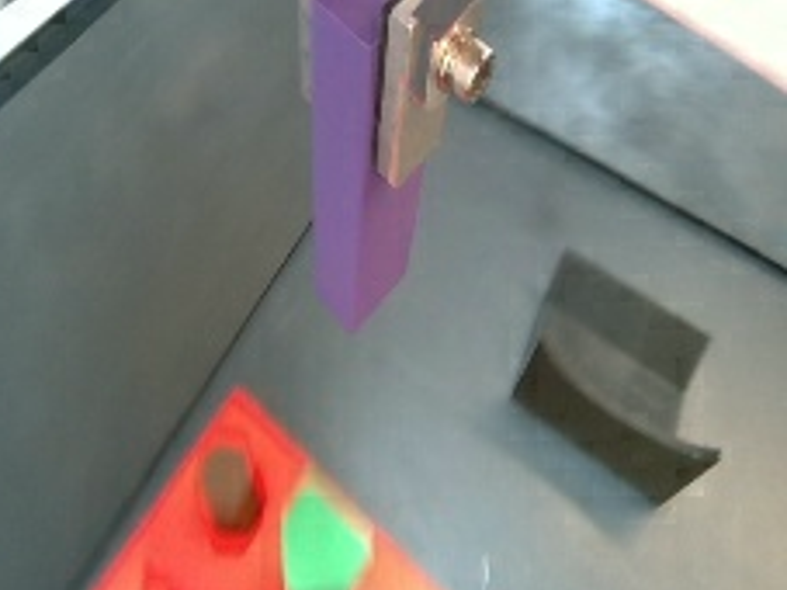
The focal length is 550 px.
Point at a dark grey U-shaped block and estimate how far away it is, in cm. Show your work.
Position in the image: (608, 369)
Edge pixels: (579, 441), (671, 315)
Size in the image = sqrt((671 - 579)^2 + (441 - 315)^2) = 156 px
True size: about 11.4 cm
Distance = focal length * true size / size in the image = 550 * 11.4 / 156 = 40.2 cm
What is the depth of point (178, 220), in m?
0.422
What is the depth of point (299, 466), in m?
0.360
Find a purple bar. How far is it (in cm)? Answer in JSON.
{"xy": [365, 227], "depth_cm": 16.4}
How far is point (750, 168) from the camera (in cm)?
49.7
